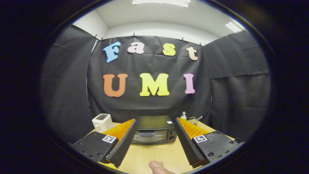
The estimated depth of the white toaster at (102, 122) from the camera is 45.6 cm.
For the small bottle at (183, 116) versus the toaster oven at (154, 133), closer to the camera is the toaster oven.
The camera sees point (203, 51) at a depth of 114.3 cm.
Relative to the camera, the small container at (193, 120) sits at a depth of 72.2 cm.
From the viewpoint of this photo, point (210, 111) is 102.5 cm away.
